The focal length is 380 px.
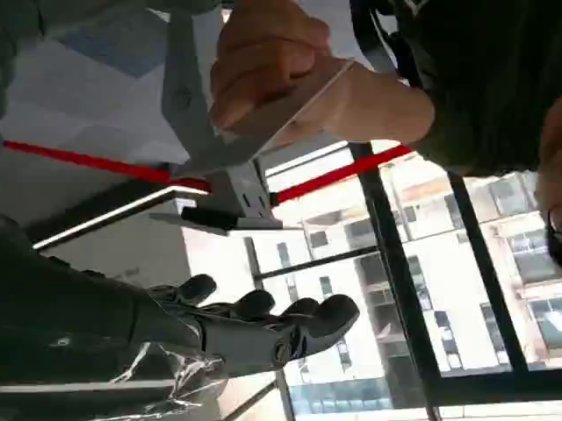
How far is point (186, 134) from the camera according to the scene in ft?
4.361

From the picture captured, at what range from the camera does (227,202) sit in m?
1.180

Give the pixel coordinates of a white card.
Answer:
[282,110]

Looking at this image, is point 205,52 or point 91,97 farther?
point 91,97

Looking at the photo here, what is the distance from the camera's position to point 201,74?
4.311ft

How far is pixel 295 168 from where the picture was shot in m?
4.023

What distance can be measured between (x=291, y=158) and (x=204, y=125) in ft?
8.884

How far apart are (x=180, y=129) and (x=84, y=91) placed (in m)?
1.116

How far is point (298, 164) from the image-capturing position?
3963 millimetres

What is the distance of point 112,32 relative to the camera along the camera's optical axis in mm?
1682

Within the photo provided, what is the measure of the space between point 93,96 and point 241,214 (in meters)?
1.550

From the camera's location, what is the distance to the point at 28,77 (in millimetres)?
1839

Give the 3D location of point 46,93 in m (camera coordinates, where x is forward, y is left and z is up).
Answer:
(2.003, 1.293, 0.649)

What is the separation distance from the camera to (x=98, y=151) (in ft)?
9.510

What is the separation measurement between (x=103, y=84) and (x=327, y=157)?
2.341m

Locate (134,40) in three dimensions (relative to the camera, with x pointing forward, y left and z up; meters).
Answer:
(1.777, 0.704, 0.818)
